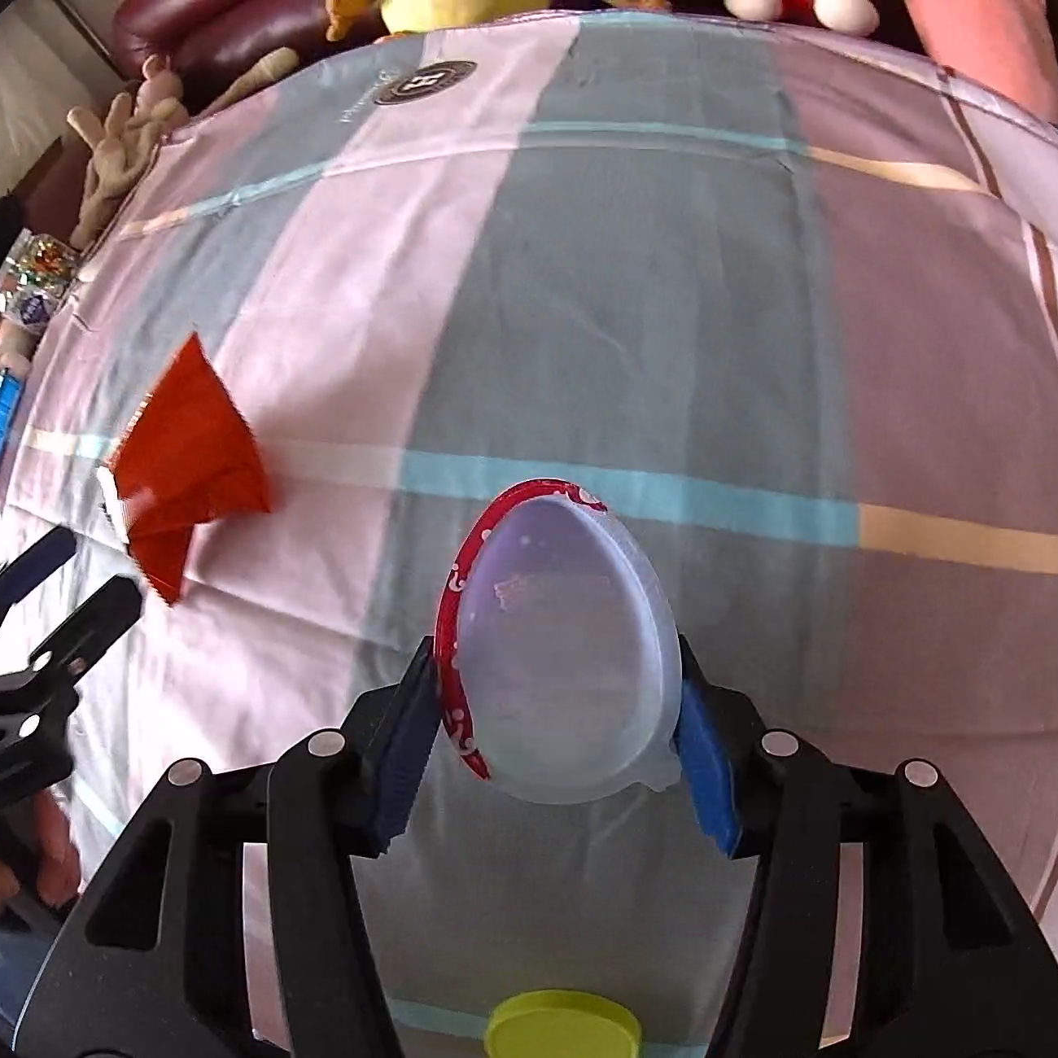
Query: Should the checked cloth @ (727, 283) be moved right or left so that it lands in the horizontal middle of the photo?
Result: left
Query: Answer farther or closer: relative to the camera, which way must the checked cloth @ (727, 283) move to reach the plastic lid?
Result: closer
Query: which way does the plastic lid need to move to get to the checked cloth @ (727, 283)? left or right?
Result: right
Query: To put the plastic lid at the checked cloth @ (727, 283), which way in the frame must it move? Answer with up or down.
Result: up
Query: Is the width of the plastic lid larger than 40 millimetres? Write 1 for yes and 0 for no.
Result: 1
